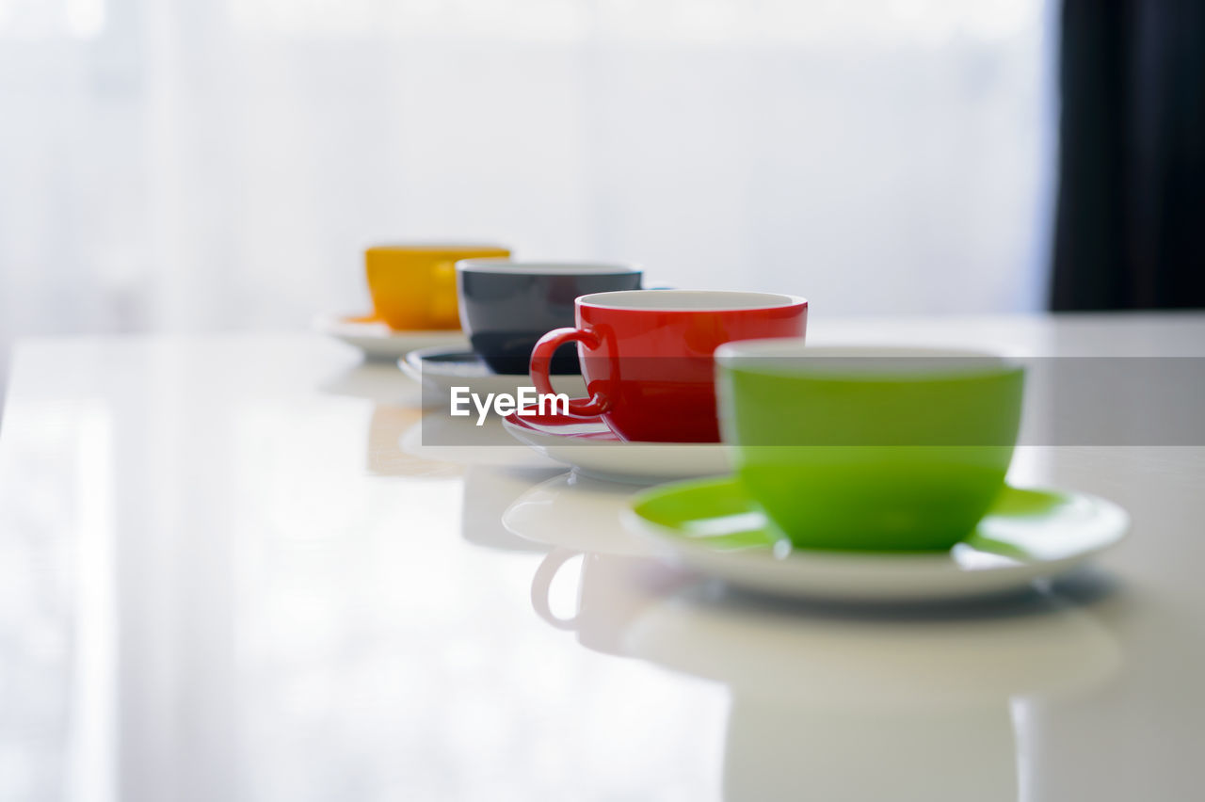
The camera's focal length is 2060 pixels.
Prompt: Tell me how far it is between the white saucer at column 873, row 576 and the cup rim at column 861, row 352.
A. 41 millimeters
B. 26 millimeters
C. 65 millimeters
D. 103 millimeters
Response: D. 103 millimeters

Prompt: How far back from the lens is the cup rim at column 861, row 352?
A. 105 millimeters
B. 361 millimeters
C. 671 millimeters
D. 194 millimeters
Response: C. 671 millimeters

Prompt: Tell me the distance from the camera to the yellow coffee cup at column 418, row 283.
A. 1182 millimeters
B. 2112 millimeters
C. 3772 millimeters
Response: A. 1182 millimeters

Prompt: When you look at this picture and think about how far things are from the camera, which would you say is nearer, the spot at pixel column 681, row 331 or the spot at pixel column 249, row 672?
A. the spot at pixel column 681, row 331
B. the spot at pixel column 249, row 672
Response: B. the spot at pixel column 249, row 672

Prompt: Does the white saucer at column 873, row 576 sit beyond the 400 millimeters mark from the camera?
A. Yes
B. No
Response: A. Yes

